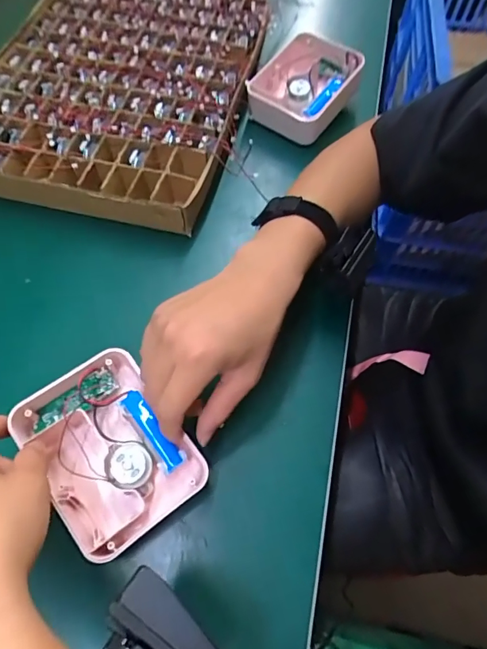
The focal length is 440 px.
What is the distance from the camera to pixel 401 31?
773 millimetres

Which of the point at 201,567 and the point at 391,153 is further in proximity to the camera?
the point at 391,153

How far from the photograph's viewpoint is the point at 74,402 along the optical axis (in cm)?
34.4

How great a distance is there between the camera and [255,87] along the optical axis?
52.9cm

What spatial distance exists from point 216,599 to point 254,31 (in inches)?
25.85

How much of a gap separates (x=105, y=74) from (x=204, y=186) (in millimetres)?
211

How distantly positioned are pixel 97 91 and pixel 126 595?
51.5 cm

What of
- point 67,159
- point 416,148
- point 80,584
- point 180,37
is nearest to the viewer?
point 80,584

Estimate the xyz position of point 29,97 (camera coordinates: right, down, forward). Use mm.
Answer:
(-246, -259, 499)

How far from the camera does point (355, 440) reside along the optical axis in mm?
563

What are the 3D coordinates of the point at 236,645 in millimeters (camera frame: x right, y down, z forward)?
(-5, 220, 299)

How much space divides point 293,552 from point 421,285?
2.142 ft

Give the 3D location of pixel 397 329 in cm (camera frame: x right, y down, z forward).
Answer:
(21.4, 0.7, 60.6)

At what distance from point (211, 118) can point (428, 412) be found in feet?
1.361

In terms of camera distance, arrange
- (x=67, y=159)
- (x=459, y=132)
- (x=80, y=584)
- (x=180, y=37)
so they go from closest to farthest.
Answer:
(x=80, y=584)
(x=459, y=132)
(x=67, y=159)
(x=180, y=37)

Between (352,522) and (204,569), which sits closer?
(204,569)

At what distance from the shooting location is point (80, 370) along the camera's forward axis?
0.333 meters

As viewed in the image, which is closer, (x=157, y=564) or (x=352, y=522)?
(x=157, y=564)

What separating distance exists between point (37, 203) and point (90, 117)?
114mm

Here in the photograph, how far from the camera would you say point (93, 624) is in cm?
29.0

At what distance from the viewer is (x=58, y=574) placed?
29.7 centimetres

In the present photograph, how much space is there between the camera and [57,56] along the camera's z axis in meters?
0.529

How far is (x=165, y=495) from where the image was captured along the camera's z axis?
337 millimetres
